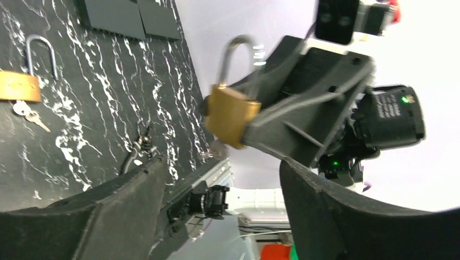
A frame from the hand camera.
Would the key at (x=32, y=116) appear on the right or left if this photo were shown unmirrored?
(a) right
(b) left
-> b
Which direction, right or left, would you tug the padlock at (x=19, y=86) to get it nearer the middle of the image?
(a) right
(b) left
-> a
